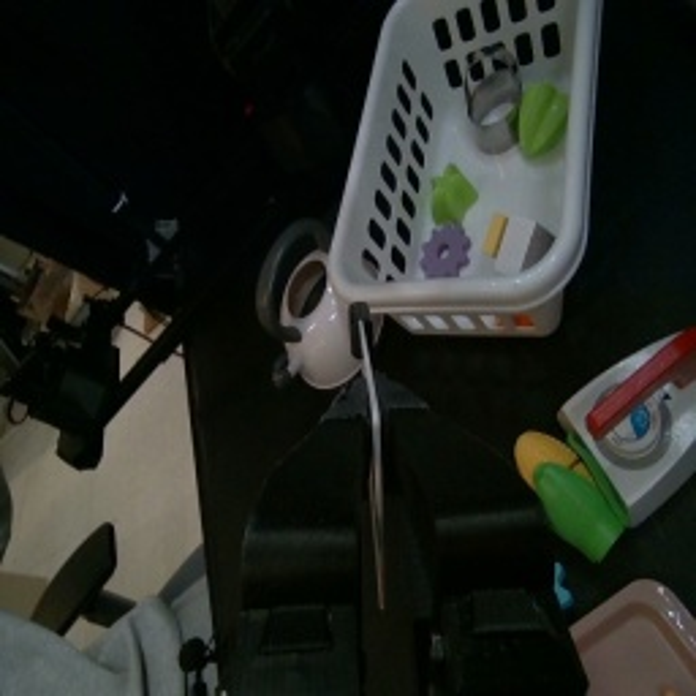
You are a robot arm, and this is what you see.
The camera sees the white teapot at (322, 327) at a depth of 46.2 cm.
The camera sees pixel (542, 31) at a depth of 44.5 cm.
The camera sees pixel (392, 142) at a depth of 47.4 cm.
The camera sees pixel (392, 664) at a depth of 35.9 cm.
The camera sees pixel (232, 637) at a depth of 46.4 cm.
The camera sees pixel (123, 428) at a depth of 220.6 cm.
